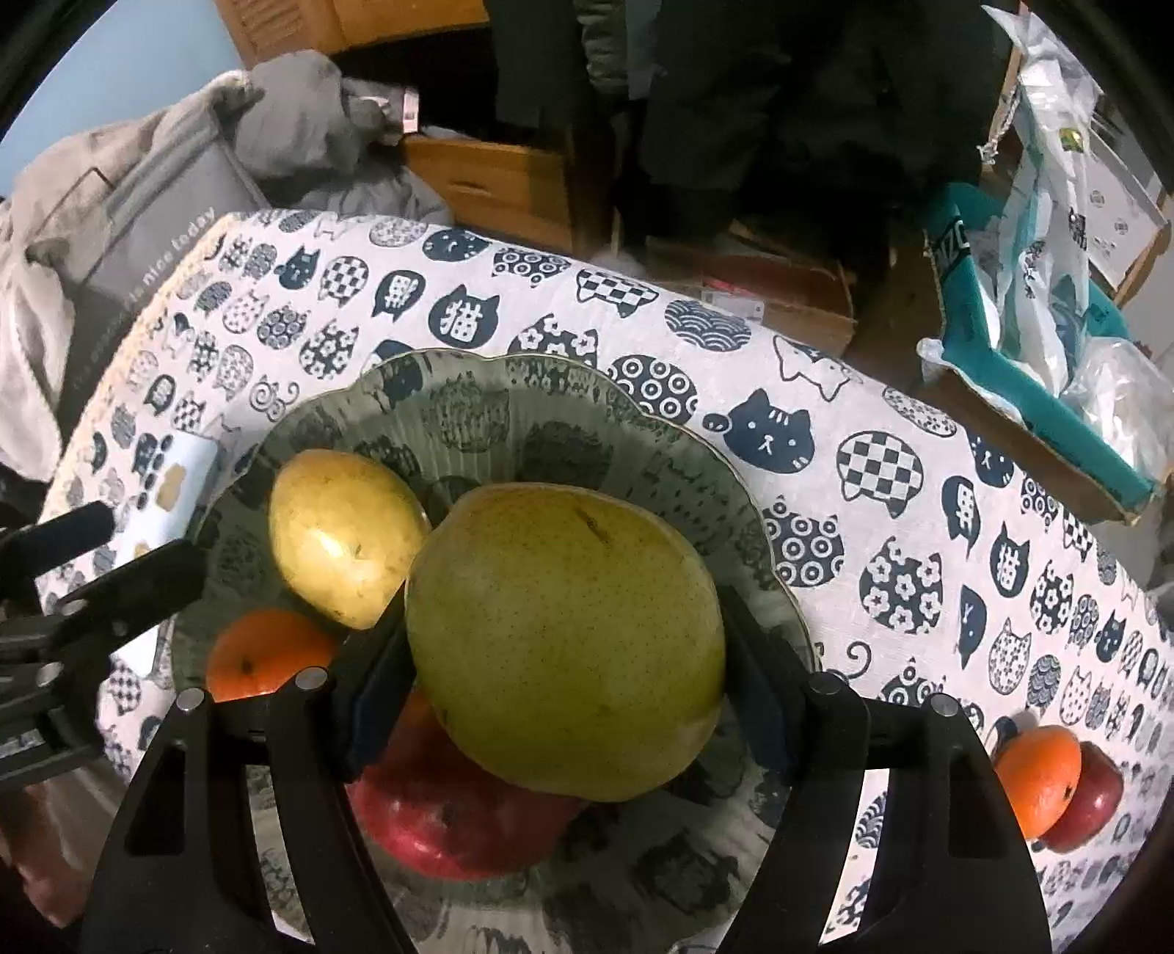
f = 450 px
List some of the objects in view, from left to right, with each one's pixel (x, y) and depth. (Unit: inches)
orange fruit: [261, 650]; 5.0 in
red apple: [432, 809]; 3.7 in
wooden drawer: [521, 193]; 23.3 in
cardboard box: [811, 304]; 18.8 in

